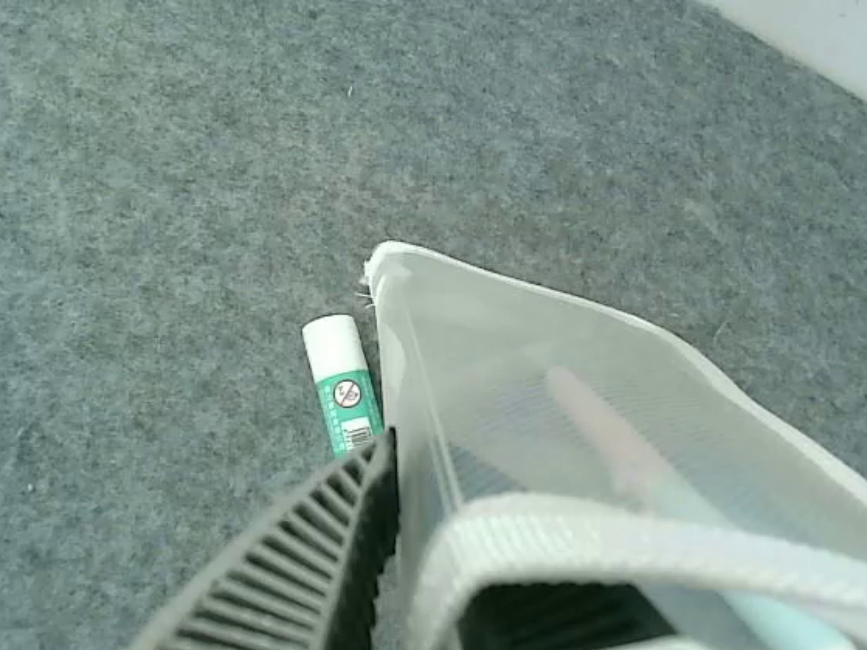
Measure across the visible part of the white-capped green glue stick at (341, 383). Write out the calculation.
Actual size ≈ 2.1 cm
Opposite edges: (316, 390), (368, 376)
Size in the image = √((368 - 316)² + (390 - 376)²) = 54 px
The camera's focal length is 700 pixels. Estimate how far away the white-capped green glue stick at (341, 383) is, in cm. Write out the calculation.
Depth = focal length × actual size / size in the image = 700 × 2.1 / 54 = 27.2 cm
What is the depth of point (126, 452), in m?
0.257
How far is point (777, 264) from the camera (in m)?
0.375
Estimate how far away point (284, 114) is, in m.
0.329
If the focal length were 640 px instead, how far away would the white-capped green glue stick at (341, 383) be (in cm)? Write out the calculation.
Depth = focal length × actual size / size in the image = 640 × 2.1 / 54 = 24.9 cm
